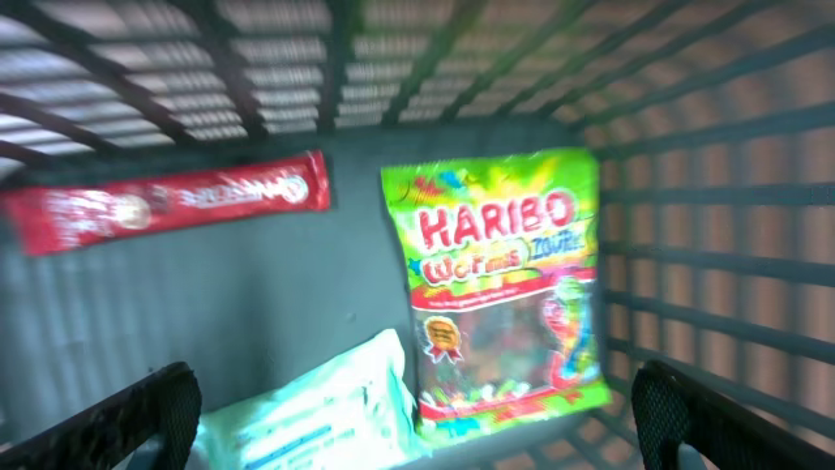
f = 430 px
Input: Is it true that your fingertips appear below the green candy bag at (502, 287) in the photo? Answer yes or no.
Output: Yes
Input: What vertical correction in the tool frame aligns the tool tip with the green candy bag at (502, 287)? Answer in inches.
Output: 2.8 in down
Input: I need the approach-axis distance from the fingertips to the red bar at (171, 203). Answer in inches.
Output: 5.4 in
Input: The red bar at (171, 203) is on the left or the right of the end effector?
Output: Left
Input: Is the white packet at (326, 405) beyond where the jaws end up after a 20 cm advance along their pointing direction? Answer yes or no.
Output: No
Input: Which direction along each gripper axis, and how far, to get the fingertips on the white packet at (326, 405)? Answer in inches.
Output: 2.1 in left, then 5.0 in down, then 4.3 in forward
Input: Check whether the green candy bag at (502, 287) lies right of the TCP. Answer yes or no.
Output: Yes
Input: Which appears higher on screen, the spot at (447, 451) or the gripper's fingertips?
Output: The gripper's fingertips
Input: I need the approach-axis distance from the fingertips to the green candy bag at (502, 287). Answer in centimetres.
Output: 15.2 cm
